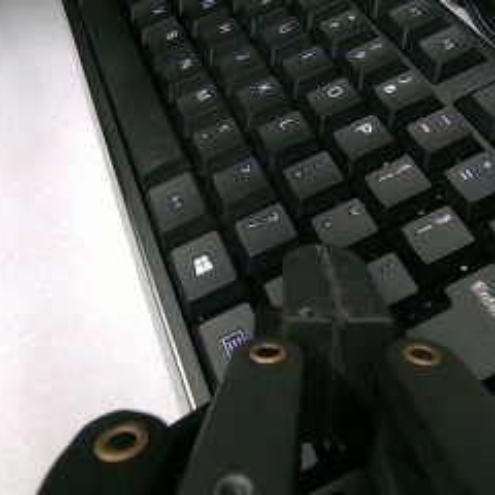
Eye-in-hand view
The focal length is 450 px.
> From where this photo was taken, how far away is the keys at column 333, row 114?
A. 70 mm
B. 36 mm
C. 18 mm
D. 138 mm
D
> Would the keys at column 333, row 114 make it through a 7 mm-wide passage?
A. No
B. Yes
A
